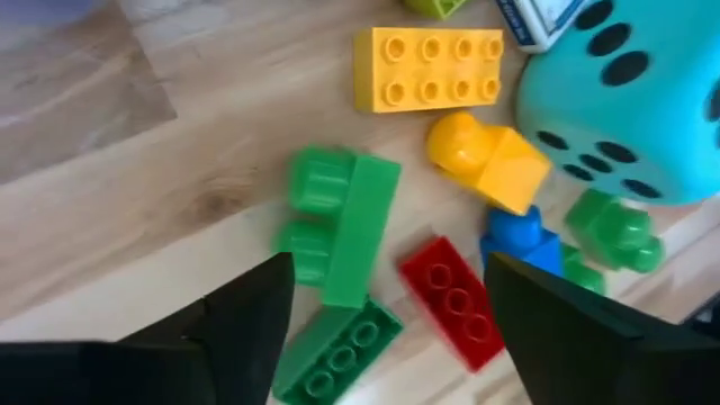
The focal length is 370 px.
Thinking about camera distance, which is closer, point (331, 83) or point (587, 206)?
point (331, 83)

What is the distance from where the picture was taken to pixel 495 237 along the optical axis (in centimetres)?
20.6

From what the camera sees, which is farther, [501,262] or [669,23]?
[669,23]

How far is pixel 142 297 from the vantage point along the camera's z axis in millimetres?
148

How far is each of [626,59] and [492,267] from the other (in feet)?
0.371

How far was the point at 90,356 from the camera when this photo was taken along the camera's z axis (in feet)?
0.115

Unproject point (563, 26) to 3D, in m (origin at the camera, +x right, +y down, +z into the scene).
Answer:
(0.097, -0.086, 0.173)

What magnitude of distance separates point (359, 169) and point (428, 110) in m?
0.062

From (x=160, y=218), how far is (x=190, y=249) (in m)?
0.017

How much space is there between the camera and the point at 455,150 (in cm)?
16.3

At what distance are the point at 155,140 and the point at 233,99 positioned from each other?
3.2cm

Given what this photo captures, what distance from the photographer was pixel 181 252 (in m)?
0.150

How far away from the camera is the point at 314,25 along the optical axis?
5.68 inches

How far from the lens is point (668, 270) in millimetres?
338

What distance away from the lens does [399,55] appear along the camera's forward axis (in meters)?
0.140

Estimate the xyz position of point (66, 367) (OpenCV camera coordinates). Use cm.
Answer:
(-2.8, 1.6, 3.5)

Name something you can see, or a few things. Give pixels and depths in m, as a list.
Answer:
- red brick (456, 304): 0.191 m
